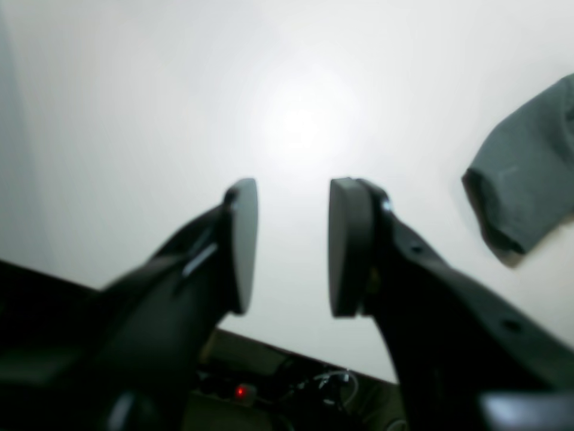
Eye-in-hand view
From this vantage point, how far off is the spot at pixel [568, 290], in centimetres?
approximately 25.3cm
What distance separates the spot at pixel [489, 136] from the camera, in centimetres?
approximately 29.0cm
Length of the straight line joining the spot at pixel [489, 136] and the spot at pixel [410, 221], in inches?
approximately 4.8in
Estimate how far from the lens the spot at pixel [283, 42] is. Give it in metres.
approximately 0.289m
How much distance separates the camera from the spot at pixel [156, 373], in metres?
approximately 0.064m
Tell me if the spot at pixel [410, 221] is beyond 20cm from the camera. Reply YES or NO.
YES
